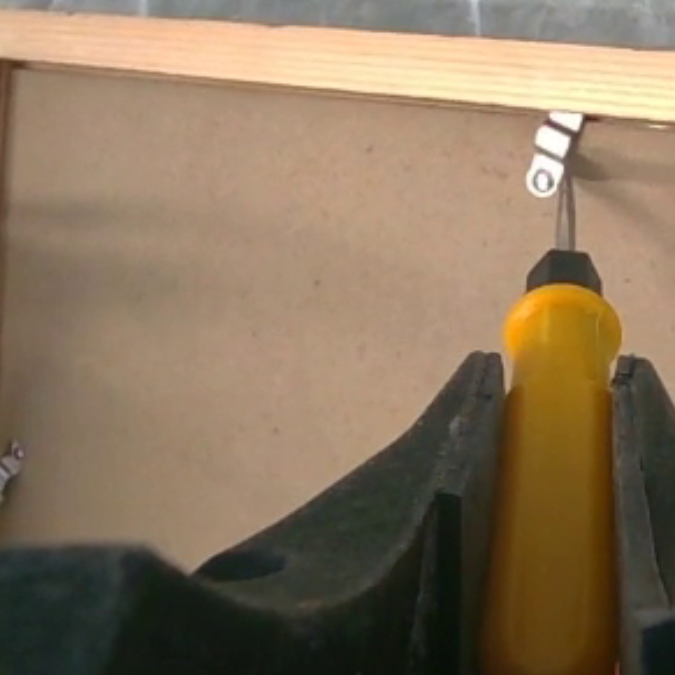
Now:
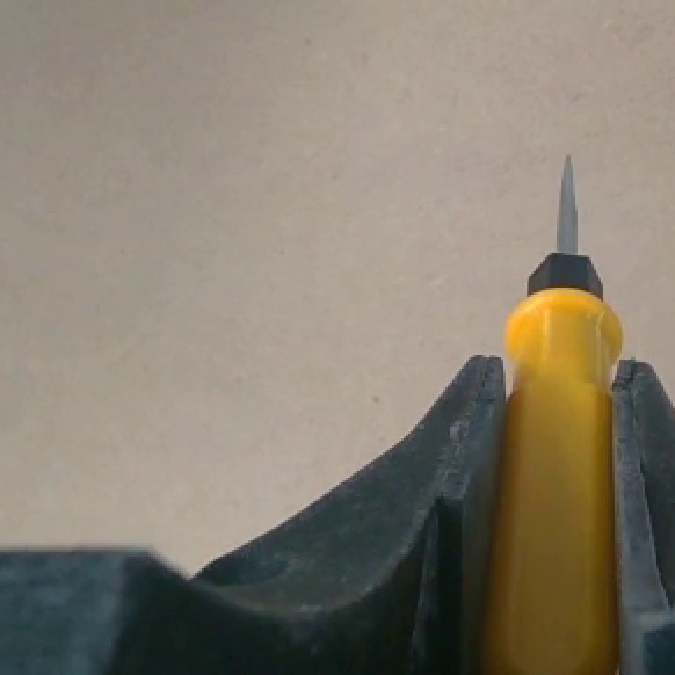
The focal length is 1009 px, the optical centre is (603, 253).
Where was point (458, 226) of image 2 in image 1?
out of view
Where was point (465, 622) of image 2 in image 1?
on the gripper
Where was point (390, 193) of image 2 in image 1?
out of view
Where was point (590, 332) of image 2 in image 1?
moved
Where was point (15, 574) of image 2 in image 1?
on the gripper
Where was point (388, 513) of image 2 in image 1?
on the gripper
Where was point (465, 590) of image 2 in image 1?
on the gripper
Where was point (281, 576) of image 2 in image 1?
on the gripper
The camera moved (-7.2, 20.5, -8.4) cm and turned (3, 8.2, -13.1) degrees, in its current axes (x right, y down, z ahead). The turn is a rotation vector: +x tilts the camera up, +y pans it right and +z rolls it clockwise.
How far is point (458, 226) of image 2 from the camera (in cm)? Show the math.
Match in image 1: out of view, so can't triangulate
Depth by eye ≈ 30.5 cm
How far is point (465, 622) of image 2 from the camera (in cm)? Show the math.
Match in image 1: it moves with the camera, so can't triangulate
Depth by eye ≈ 9.2 cm
